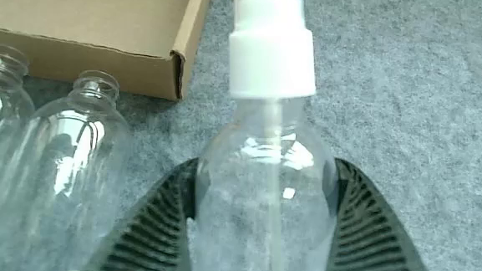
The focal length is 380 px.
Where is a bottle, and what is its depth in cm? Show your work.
Pixel: (69, 162)
Edges: (12, 175), (119, 194)
Span in pixels = sqrt((119 - 12)^2 + (194 - 175)^2) = 109 px
Real span ≈ 4.5 cm
Distance from the camera = focal length * real span / span in pixels = 380 * 4.5 / 109 = 15.7 cm
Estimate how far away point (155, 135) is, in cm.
18.2
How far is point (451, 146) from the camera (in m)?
0.21
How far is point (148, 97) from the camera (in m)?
0.19
